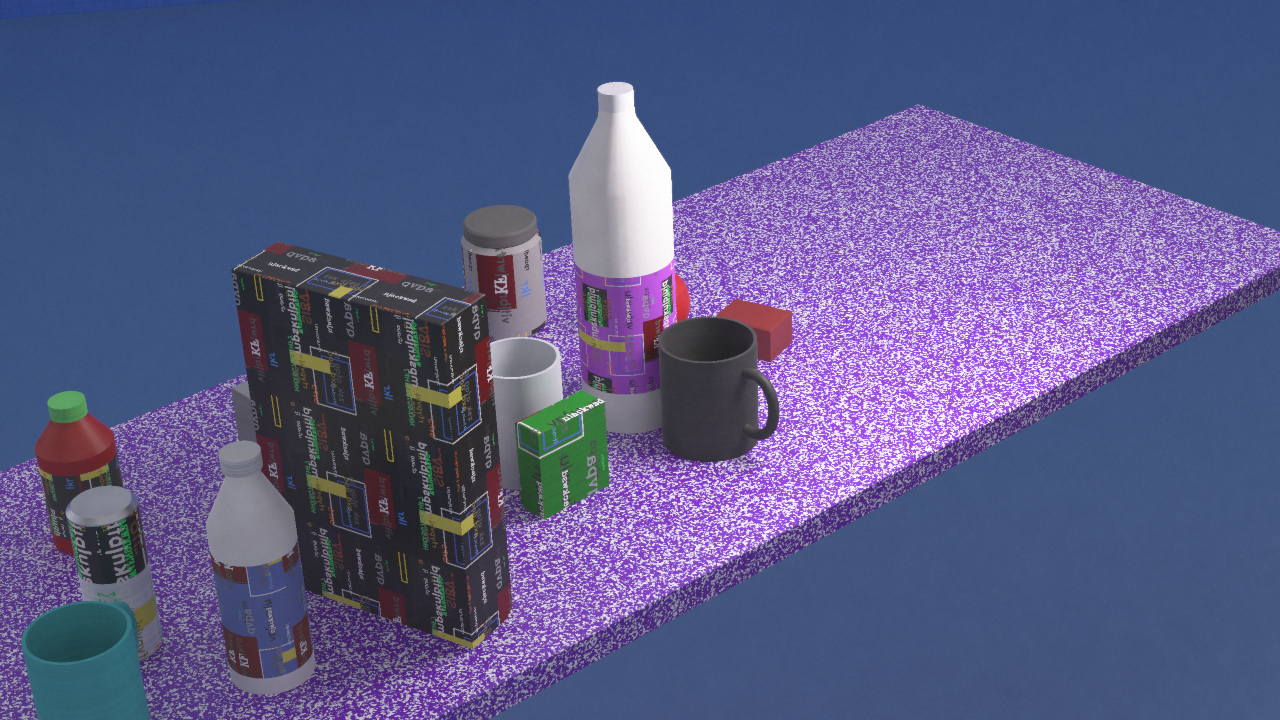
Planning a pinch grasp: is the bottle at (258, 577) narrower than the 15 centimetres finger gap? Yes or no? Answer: Yes
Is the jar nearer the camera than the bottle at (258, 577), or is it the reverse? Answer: bottle
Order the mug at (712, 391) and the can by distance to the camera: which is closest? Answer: can
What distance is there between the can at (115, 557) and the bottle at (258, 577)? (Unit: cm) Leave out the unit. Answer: 12
